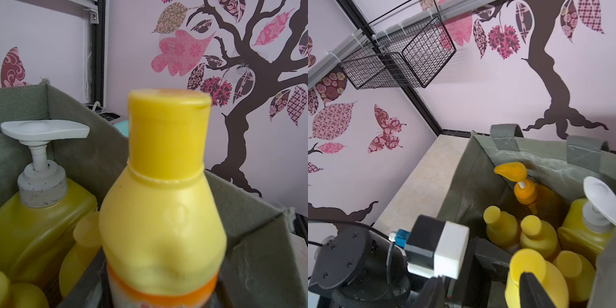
> Given the gripper's current pointing direction, how far ahead of the fingertips is the yellow pump bottle seen at (585, 228)? (in cm)
15.0 centimeters in the pointing direction.
> Along the gripper's pointing direction, how far is the fingertip plane from the orange pump bottle seen at (529, 189)? (in cm)
Estimated 22.6 centimeters.
> Looking at the gripper, is the orange pump bottle seen at (529, 189) off to its left or its right?
Right!
